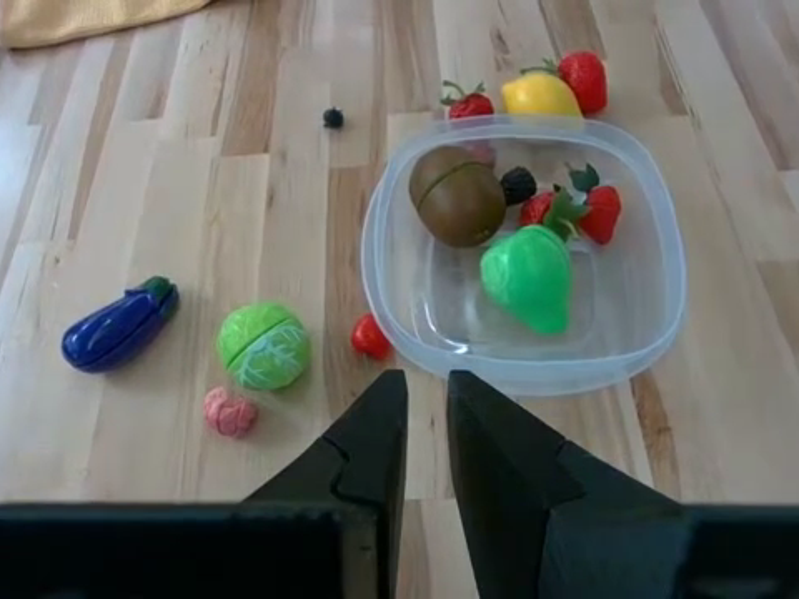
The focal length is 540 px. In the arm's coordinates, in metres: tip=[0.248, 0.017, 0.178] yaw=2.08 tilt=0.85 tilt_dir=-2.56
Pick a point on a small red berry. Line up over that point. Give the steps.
Small red berry: at (370, 338)
Where the gripper would land: (438, 519)
Offset right in the image ≈ -0.035 m
Offset up in the image ≈ 0.097 m
Image right, in the arm's axes = (cos(yaw), sin(yaw)) = (cos(2.08), sin(2.08)) = (-0.487, 0.873)
Image up, in the arm's axes = (-sin(yaw), cos(yaw)) = (-0.873, -0.487)
Move = offset right × image right + offset up × image up = -0.035 × (-0.487, 0.873) + 0.097 × (-0.873, -0.487) = (-0.068, -0.078) m
New position = tip + move = (0.248, 0.017) + (-0.068, -0.078) = (0.180, -0.061) m
Length of the move = √((-0.068)² + (-0.078)²) = 0.103 m
Lined up already (within 0.02 m)? 0.103 ≥ 0.02, so no
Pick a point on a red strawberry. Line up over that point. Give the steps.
Red strawberry: at (598, 212)
Where the gripper would land: (438, 519)
Offset right in the image ≈ 0.107 m
Offset up in the image ≈ 0.174 m
Image right, in the arm's axes = (cos(yaw), sin(yaw)) = (cos(2.08), sin(2.08)) = (-0.487, 0.873)
Image up, in the arm's axes = (-sin(yaw), cos(yaw)) = (-0.873, -0.487)
Move = offset right × image right + offset up × image up = 0.107 × (-0.487, 0.873) + 0.174 × (-0.873, -0.487) = (-0.204, 0.009) m
New position = tip + move = (0.248, 0.017) + (-0.204, 0.009) = (0.044, 0.026) m
Length of the move = √((-0.204)² + 0.009²) = 0.204 m
Lined up already (within 0.02 m)? 0.204 ≥ 0.02, so no
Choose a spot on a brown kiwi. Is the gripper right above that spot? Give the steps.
Brown kiwi: at (456, 197)
Where the gripper would land: (438, 519)
Offset right in the image ≈ 0.019 m
Offset up in the image ≈ 0.176 m
Image right, in the arm's axes = (cos(yaw), sin(yaw)) = (cos(2.08), sin(2.08)) = (-0.487, 0.873)
Image up, in the arm's axes = (-sin(yaw), cos(yaw)) = (-0.873, -0.487)
Move = offset right × image right + offset up × image up = 0.019 × (-0.487, 0.873) + 0.176 × (-0.873, -0.487) = (-0.163, -0.069) m
New position = tip + move = (0.248, 0.017) + (-0.163, -0.069) = (0.085, -0.052) m
Length of the move = √((-0.163)² + (-0.069)²) = 0.177 m
Lined up (within 0.02 m)? 0.177 ≥ 0.02, so no
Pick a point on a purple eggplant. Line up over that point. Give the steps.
Purple eggplant: at (117, 325)
Where the gripper would land: (438, 519)
Offset right in the image ≈ -0.182 m
Offset up in the image ≈ 0.104 m
Image right, in the arm's axes = (cos(yaw), sin(yaw)) = (cos(2.08), sin(2.08)) = (-0.487, 0.873)
Image up, in the arm's axes = (-sin(yaw), cos(yaw)) = (-0.873, -0.487)
Move = offset right × image right + offset up × image up = -0.182 × (-0.487, 0.873) + 0.104 × (-0.873, -0.487) = (-0.002, -0.210) m
New position = tip + move = (0.248, 0.017) + (-0.002, -0.210) = (0.246, -0.193) m
Length of the move = √((-0.002)² + (-0.210)²) = 0.210 m
Lined up already (within 0.02 m)? 0.210 ≥ 0.02, so no
